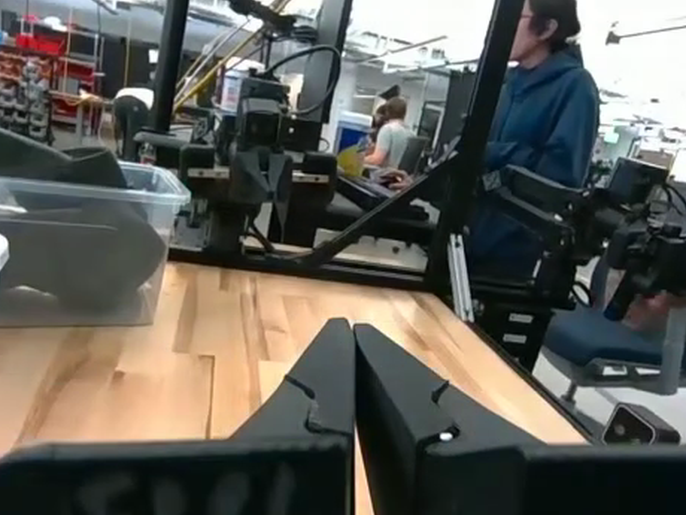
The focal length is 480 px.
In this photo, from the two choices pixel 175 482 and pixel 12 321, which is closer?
pixel 175 482

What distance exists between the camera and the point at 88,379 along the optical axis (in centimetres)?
32.8

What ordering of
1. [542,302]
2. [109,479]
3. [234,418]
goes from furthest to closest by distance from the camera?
[542,302] → [234,418] → [109,479]

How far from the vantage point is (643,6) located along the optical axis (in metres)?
3.79

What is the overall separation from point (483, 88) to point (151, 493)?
2.539 ft

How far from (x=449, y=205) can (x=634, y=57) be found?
12.982ft

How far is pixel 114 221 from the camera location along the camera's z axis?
446 millimetres

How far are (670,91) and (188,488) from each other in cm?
456.4

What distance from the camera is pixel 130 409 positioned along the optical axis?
310mm

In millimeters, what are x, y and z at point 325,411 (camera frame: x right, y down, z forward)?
(-2, 21, 65)

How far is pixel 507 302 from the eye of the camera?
34.89 inches

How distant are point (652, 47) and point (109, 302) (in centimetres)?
448.7

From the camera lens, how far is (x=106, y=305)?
0.41m

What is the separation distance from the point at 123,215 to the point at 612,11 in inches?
177.40

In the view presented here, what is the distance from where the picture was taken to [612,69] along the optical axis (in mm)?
3927

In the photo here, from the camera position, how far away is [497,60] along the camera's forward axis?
71.6 cm

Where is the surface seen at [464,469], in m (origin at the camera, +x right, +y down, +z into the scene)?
(0.012, 0.021, 0.049)

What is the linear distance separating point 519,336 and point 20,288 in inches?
32.29

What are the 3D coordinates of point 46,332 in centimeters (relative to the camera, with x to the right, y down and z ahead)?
(-23.6, 6.0, 36.9)

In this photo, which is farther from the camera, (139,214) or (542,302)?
(542,302)

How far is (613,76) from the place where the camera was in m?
3.92

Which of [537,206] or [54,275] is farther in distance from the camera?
[537,206]

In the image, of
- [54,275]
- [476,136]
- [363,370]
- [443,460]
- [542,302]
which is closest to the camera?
[443,460]
